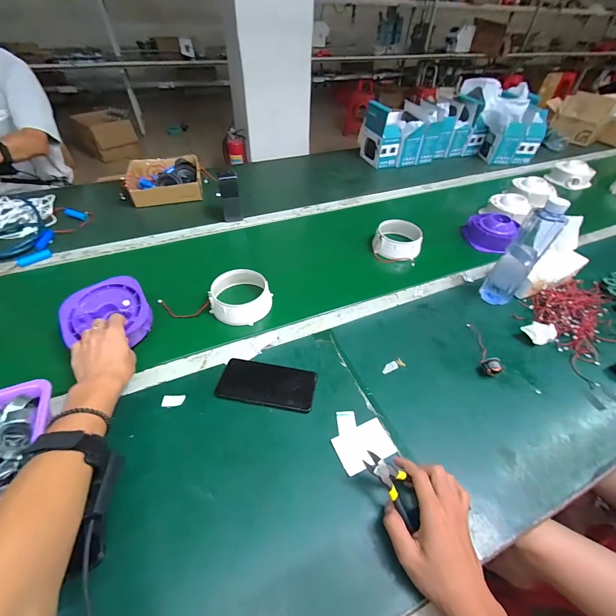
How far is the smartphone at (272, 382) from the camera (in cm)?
50.8
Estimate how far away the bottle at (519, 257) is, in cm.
62.7
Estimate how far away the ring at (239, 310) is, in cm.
61.6
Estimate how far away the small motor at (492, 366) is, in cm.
53.8
